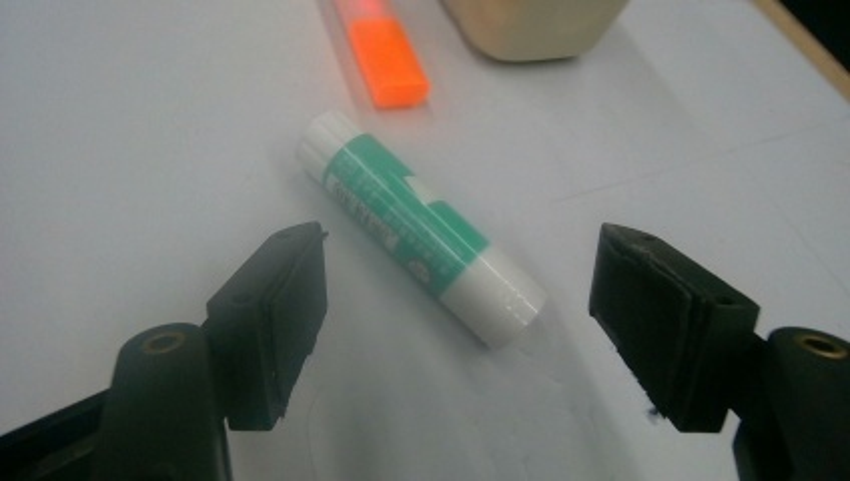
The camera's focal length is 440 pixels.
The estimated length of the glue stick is 0.10 m.
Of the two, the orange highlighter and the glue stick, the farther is the orange highlighter.
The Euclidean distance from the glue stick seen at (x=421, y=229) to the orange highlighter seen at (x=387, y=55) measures 0.09 m.
